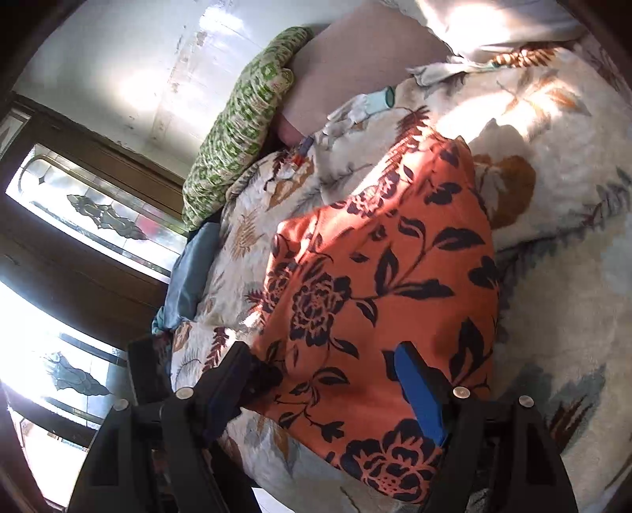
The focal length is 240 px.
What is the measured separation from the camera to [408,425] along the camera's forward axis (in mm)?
117

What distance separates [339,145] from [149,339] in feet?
1.44

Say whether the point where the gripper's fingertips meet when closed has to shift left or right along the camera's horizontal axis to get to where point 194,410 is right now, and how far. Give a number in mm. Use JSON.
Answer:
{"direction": "left", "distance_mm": 44}

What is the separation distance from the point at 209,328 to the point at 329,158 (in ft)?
1.37

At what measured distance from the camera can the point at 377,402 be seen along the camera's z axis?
0.453 ft

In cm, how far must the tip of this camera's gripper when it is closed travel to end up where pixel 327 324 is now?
5.8

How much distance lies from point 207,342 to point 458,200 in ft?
1.63

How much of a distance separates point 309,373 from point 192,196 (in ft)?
2.44

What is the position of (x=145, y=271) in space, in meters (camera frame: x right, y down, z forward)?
(-0.909, -0.032, 1.024)

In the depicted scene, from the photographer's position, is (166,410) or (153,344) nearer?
(166,410)

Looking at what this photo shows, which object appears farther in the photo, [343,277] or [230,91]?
[230,91]

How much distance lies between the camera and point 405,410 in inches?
4.87

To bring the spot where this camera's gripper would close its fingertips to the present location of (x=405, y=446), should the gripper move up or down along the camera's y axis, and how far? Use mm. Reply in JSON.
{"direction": "down", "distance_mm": 62}

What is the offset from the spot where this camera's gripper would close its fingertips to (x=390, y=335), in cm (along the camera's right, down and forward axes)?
(4.4, 0.0, 2.0)

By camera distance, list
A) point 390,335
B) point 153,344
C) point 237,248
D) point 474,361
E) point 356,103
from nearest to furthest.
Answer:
point 474,361, point 390,335, point 153,344, point 356,103, point 237,248

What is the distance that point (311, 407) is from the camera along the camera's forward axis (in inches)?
6.59

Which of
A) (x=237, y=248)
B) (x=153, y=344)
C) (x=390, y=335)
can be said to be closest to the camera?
(x=390, y=335)

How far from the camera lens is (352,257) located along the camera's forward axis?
201mm

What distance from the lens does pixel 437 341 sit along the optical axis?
0.12 meters

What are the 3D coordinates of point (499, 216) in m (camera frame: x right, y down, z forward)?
(0.159, -0.055, 0.168)

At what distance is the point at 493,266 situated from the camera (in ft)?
0.42

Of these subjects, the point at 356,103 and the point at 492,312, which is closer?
the point at 492,312

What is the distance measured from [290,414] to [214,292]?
1.476 feet

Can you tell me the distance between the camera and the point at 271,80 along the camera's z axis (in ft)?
1.29

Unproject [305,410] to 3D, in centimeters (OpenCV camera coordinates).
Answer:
(-1.2, 10.3, 16.8)

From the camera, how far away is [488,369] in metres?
0.11

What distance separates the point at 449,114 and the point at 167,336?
0.93 metres
